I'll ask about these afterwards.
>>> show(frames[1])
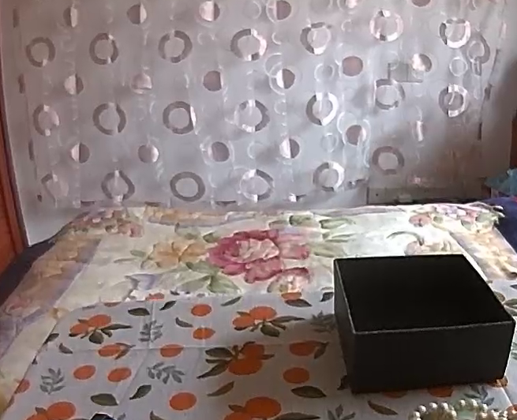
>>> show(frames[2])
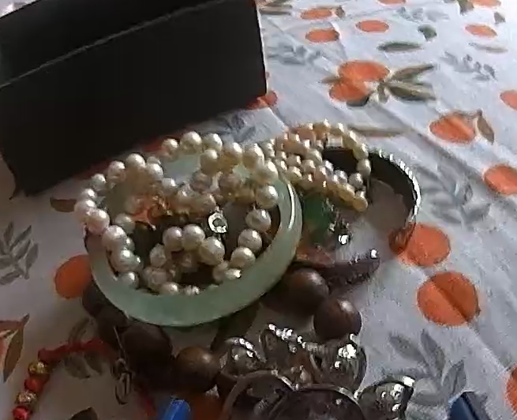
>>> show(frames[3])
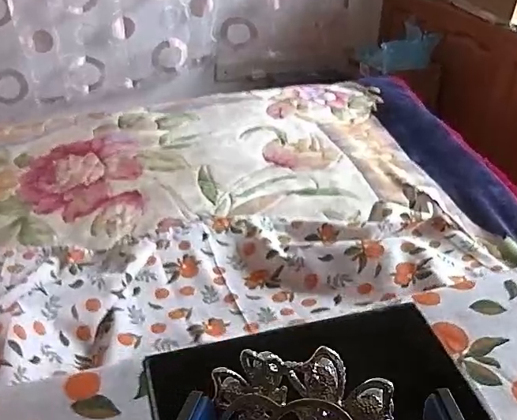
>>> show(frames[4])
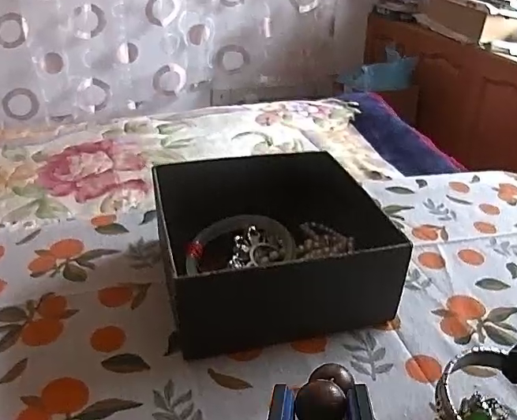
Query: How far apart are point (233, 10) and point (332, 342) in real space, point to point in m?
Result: 1.99 meters
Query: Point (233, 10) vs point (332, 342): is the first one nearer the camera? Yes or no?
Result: no
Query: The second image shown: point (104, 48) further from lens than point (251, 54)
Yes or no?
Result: no
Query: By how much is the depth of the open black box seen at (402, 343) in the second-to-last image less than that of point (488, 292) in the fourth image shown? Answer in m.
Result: 0.09 meters
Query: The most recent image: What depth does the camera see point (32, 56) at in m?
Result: 1.80 meters
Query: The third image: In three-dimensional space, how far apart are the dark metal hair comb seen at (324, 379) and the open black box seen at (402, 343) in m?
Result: 0.11 meters
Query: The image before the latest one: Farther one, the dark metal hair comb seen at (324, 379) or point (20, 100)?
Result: point (20, 100)
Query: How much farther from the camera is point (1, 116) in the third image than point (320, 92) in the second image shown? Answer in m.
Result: 1.51 meters
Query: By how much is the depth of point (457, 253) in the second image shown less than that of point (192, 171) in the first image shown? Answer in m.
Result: 2.09 meters
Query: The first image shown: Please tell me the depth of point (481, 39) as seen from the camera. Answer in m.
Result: 2.05 meters
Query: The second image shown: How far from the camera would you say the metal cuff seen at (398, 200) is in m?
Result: 0.18 meters
